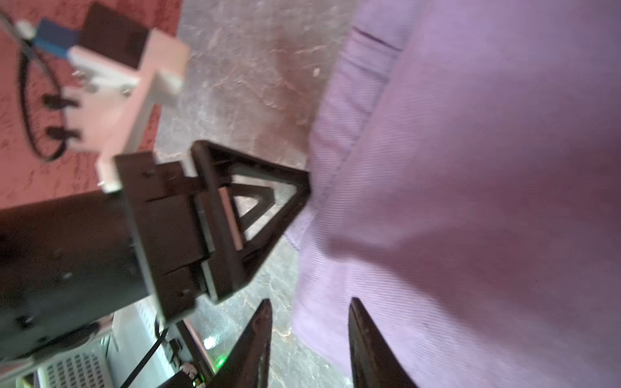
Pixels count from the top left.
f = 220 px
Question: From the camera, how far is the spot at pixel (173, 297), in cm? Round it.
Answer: 9 centimeters

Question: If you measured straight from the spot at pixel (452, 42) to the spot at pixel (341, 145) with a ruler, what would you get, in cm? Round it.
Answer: 7 centimeters

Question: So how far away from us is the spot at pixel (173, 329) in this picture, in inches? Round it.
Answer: 12 inches

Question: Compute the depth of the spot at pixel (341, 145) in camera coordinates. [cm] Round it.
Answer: 14 centimeters

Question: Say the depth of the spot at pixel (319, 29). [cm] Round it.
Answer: 17 centimeters

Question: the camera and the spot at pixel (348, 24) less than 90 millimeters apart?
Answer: no

